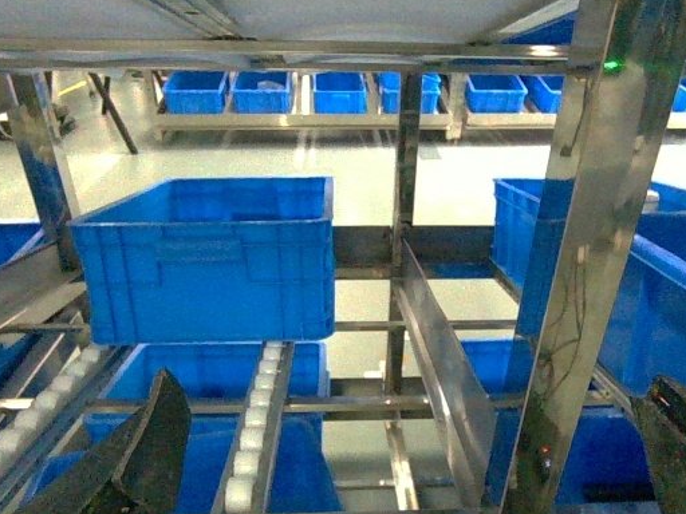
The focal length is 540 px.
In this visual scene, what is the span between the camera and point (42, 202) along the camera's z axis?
1040mm

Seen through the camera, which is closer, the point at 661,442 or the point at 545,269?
the point at 661,442

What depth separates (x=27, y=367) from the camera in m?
1.018

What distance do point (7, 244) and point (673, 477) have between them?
1347 mm

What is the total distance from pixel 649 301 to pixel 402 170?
0.567m

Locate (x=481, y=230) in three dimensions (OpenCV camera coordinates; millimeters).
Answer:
(284, -54, 1099)

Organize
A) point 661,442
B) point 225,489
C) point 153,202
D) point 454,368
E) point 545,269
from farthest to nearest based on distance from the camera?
point 153,202
point 454,368
point 225,489
point 545,269
point 661,442

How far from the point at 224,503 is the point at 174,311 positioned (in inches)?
11.60

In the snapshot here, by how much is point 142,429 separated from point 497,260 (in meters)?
1.021

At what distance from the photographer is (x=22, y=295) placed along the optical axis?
941 mm

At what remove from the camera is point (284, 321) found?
0.703m

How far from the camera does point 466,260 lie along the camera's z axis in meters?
1.116

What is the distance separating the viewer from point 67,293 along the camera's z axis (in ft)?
3.412

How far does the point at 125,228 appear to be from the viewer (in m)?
0.653

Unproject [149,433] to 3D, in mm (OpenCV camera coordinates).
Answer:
(-31, 28, 86)

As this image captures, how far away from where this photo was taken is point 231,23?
37.7 centimetres

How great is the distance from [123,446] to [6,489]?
1.730 feet

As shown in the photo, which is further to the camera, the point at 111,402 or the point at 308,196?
the point at 308,196

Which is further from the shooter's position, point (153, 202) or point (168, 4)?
point (153, 202)

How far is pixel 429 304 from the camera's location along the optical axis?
0.771 m

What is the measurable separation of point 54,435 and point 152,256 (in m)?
0.223

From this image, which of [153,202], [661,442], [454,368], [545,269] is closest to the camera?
[661,442]

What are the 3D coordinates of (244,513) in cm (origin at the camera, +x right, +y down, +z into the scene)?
(-8.2, 21.5, 44.7)
